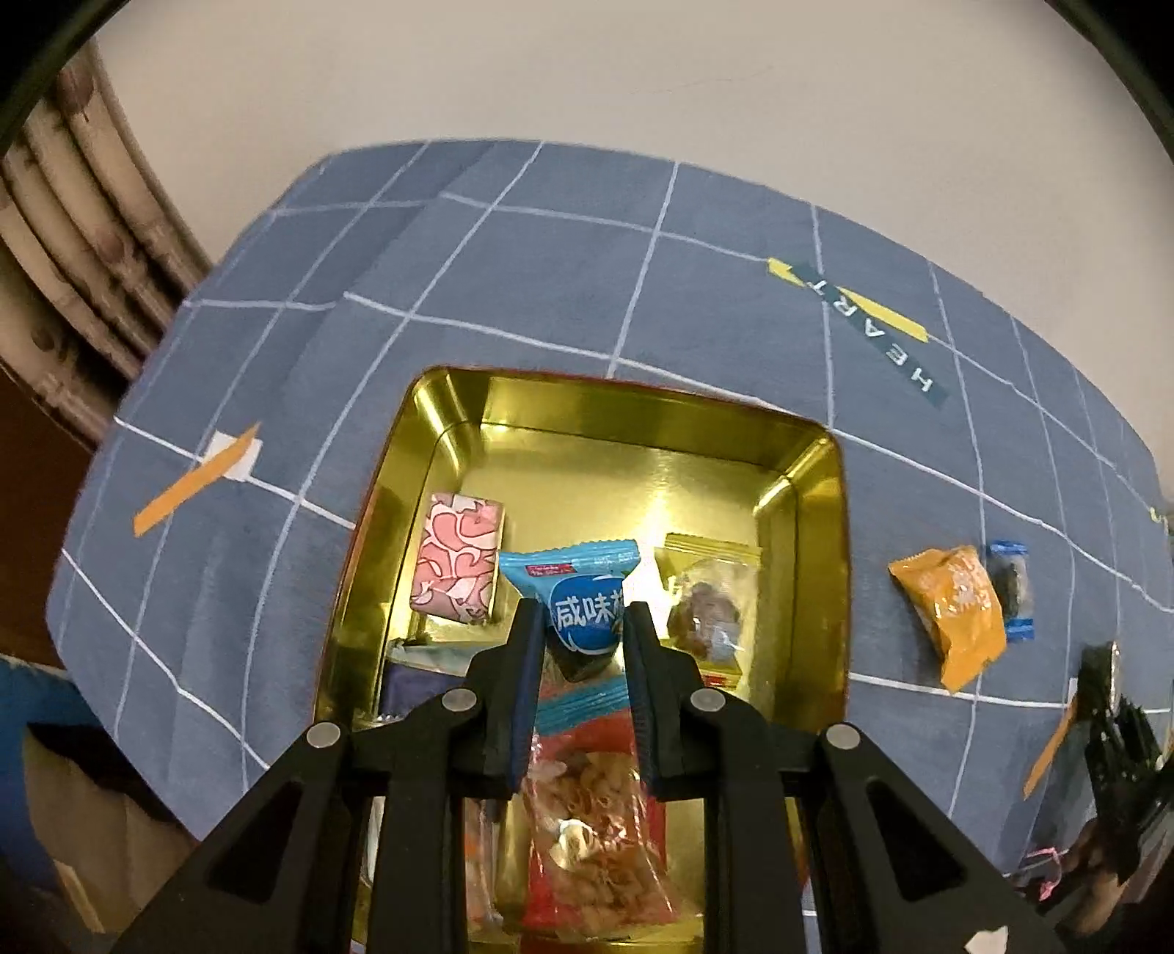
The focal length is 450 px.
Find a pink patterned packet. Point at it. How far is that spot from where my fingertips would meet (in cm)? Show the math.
Where the fingertips would meet: pixel (584, 616), depth ~ 13.1 cm
Pink patterned packet: pixel (459, 557), depth ~ 16.6 cm
Forward = object depth - fingertip depth = 16.6 - 13.1 = 3.5 cm
Right of the fingertips ~ -4.7 cm
Down from the fingertips ~ -1.3 cm
Distance = sqrt(forward**2 + right**2 + down**2) = sqrt(3.5**2 + (-4.7)**2 + (-1.3)**2) = 6.0 cm
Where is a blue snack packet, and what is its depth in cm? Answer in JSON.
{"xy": [582, 613], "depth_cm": 11.9}
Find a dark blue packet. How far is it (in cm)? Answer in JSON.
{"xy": [414, 682], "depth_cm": 15.5}
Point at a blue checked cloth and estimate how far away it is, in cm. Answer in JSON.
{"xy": [557, 279], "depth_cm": 25.8}
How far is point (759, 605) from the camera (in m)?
0.187
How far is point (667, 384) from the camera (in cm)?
22.9
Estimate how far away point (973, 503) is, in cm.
20.7
